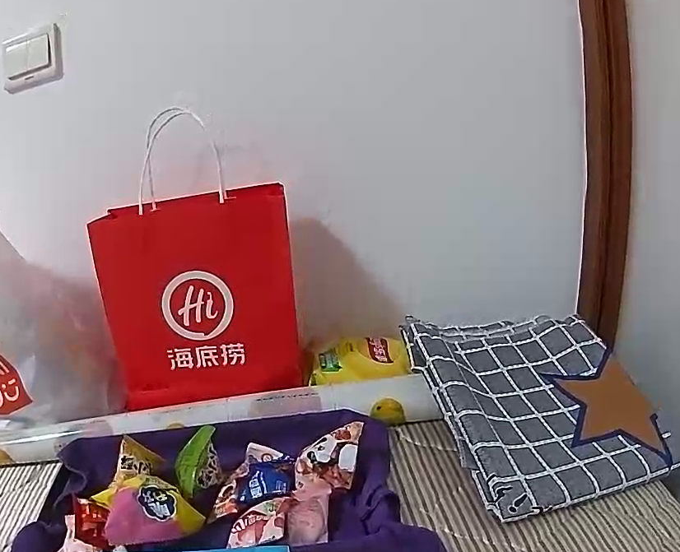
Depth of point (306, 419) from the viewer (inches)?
The z-distance from the camera to point (306, 419) is 21.4 inches.
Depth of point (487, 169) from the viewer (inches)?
The z-distance from the camera to point (487, 169) is 27.6 inches.
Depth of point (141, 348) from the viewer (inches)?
The z-distance from the camera to point (141, 348) is 22.6 inches.
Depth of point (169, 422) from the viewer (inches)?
The z-distance from the camera to point (169, 422) is 21.1 inches.
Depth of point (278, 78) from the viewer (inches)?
The z-distance from the camera to point (278, 78) is 25.0 inches.
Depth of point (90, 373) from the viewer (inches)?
The z-distance from the camera to point (90, 373) is 22.9 inches.
